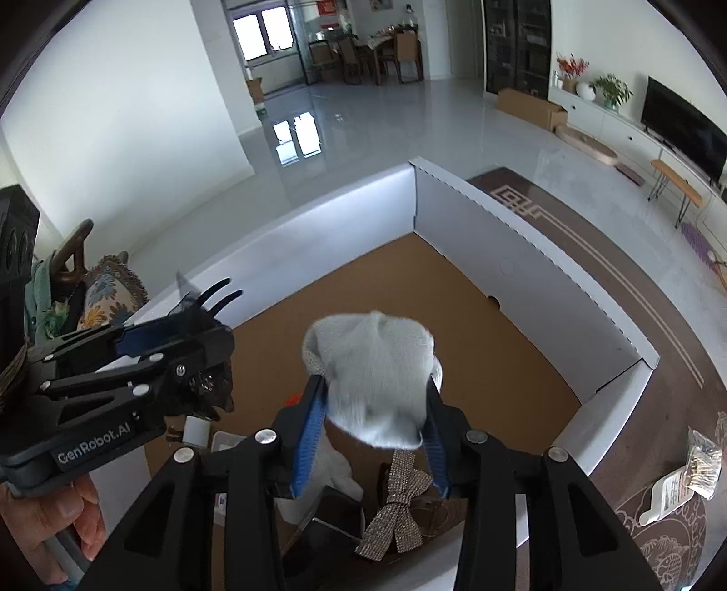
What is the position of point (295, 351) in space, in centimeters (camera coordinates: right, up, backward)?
(-7.7, -4.1, -28.5)

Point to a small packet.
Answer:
(705, 466)

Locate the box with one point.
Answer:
(500,259)

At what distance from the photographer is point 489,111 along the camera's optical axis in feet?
6.404

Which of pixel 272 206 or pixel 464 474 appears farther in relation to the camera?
pixel 272 206

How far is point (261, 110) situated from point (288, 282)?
369.6 cm

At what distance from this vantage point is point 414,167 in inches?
10.71

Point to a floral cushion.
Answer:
(109, 296)

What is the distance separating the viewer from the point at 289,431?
0.080 meters

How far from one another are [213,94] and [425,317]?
1.780 metres

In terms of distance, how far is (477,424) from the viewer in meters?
0.221

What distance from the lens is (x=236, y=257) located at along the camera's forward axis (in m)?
0.236

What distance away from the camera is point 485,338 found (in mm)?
265

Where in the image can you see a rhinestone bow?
(395, 500)

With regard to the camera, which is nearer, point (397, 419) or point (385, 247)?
point (397, 419)

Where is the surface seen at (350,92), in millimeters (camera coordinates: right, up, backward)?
(-236, 2725, -2713)

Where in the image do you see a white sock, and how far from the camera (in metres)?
[377, 364], 0.115 metres

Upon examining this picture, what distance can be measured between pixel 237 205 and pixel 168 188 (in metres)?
0.522

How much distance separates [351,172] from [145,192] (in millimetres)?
1329

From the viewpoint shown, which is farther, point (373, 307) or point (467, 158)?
point (467, 158)

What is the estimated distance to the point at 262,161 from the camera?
5.832 ft

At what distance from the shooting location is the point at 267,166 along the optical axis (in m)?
1.706
